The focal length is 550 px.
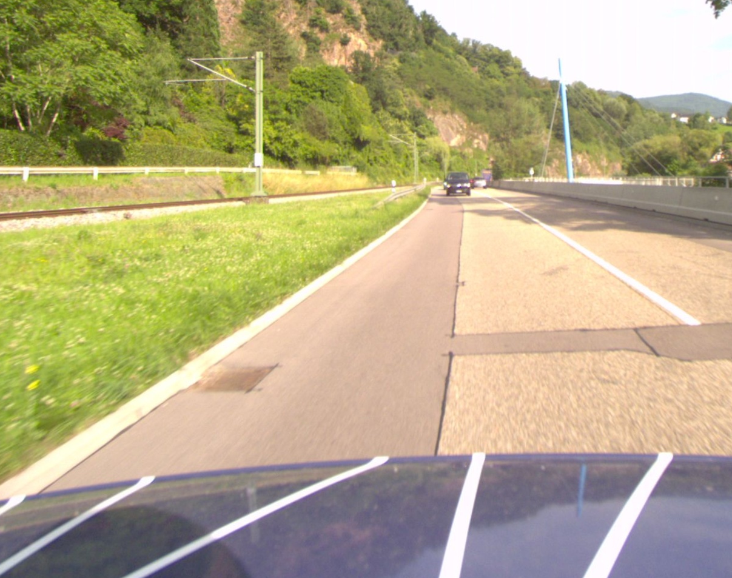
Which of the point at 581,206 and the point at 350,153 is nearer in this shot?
the point at 581,206

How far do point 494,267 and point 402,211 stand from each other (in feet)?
42.2

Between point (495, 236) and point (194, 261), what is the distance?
719cm

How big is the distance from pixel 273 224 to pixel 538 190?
2868 centimetres

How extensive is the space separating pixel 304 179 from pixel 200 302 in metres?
47.2

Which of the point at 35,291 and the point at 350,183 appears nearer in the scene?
the point at 35,291

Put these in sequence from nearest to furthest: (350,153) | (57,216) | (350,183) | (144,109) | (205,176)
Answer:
(57,216)
(205,176)
(144,109)
(350,183)
(350,153)

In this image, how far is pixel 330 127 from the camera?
233 ft

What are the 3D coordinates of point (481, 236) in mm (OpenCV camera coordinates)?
(3133, -1352, 14490)

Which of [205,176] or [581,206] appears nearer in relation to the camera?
[581,206]

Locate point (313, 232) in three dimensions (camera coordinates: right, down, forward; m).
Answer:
(-1.26, -1.54, 15.17)

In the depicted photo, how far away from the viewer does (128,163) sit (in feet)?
121

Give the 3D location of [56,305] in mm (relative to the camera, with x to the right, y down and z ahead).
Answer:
(-3473, 93, 7479)

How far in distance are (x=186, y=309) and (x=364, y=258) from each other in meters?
5.08

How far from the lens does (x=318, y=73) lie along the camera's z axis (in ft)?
251

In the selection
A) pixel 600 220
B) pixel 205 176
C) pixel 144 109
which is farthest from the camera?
pixel 144 109

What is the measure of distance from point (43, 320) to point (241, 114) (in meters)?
57.6

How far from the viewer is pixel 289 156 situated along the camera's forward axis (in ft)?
196

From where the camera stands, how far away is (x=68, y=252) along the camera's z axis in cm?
1151

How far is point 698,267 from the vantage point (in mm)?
8410

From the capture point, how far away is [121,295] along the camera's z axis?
26.1 feet

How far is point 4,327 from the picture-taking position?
6.41 meters

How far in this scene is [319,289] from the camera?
8.66m
